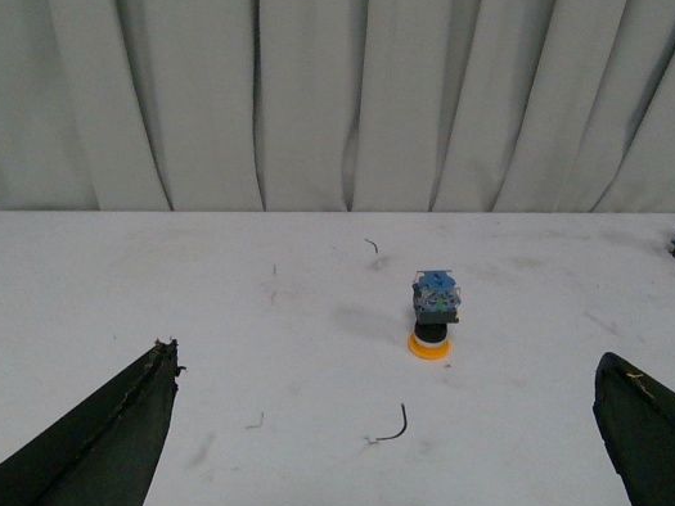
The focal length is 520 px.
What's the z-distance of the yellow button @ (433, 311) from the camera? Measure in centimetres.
44 centimetres from the camera.
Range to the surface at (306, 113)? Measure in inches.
I'd say 24 inches.
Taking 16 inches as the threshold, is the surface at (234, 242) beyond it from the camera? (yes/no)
Yes.
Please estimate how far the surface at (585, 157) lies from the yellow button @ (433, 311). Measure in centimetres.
roughly 36 centimetres
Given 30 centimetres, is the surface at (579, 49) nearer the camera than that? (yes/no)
No.
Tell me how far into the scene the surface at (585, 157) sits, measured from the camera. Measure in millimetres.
I'd say 648 millimetres.
